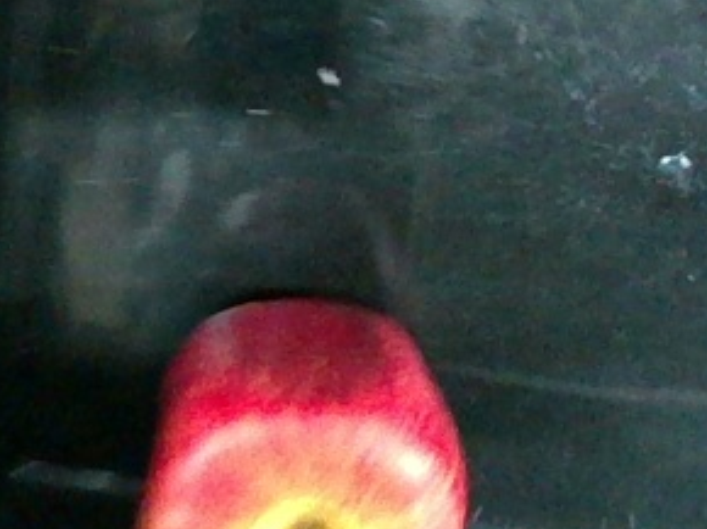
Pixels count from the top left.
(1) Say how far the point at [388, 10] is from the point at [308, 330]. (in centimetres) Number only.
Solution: 7.3
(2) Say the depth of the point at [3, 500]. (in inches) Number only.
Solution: 9.4
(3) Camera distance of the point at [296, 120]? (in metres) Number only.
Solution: 0.215
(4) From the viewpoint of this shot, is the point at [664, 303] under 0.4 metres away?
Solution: yes
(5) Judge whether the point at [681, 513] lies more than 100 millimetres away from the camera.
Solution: yes
